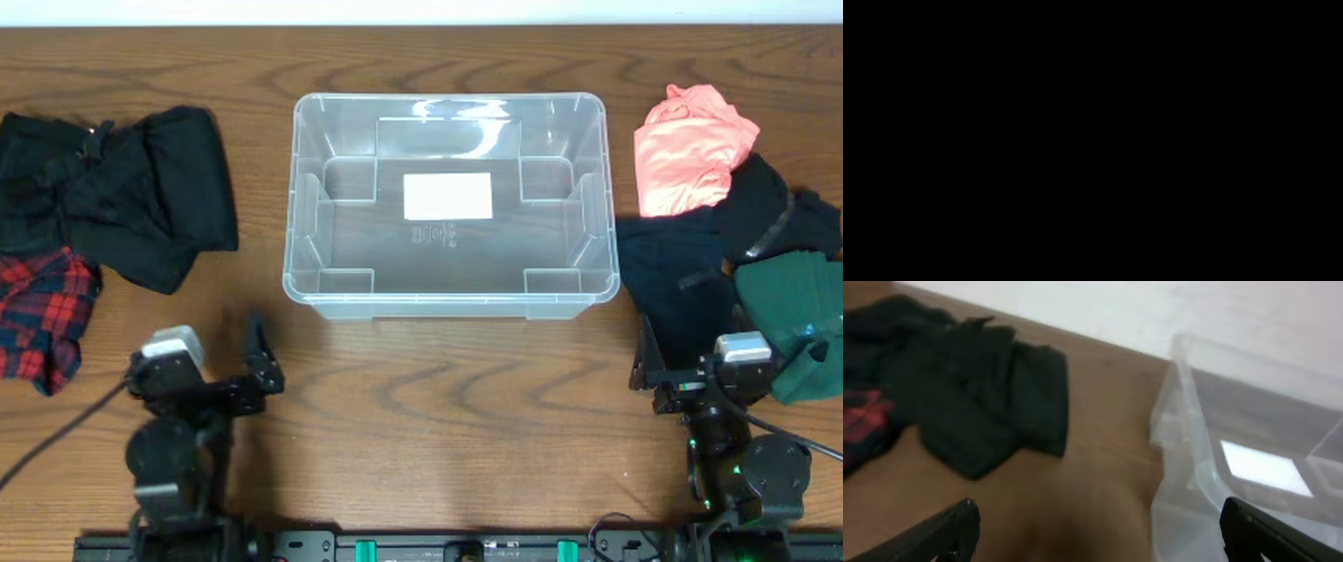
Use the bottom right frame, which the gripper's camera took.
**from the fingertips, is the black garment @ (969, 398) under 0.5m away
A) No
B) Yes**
B)

